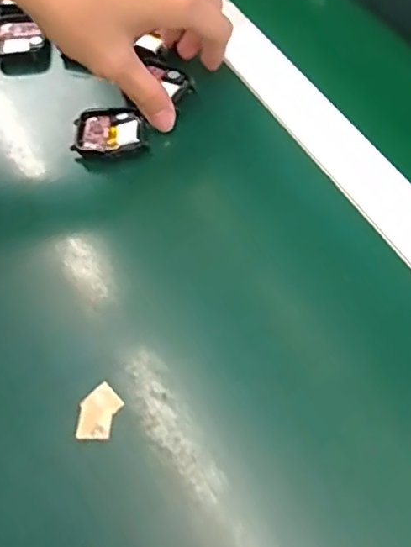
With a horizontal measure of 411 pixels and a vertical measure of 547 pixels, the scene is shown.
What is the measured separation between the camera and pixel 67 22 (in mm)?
294

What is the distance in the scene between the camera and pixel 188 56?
0.402m

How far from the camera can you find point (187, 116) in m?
0.385

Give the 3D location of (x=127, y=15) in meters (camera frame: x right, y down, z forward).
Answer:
(-0.044, -0.144, 0.303)

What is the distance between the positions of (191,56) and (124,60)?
94 mm

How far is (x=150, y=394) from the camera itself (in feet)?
1.010

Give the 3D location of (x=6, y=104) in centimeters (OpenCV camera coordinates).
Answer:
(-13.7, -11.9, 39.7)

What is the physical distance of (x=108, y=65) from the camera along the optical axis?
0.322 m

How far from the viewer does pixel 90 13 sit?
29.4 centimetres

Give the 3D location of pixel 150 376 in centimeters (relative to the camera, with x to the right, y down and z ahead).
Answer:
(-2.6, 4.8, 31.2)

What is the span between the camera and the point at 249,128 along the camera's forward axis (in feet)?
1.271

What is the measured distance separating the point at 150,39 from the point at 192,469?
288mm

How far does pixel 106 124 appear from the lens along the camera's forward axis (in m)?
0.375

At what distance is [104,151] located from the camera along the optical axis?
0.365m

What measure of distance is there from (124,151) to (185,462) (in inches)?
7.21
